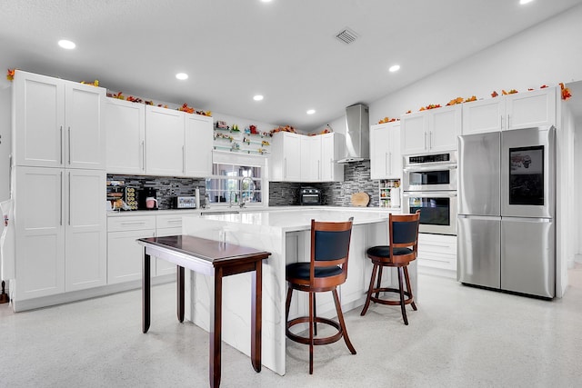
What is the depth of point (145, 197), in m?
4.605
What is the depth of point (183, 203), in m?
4.883
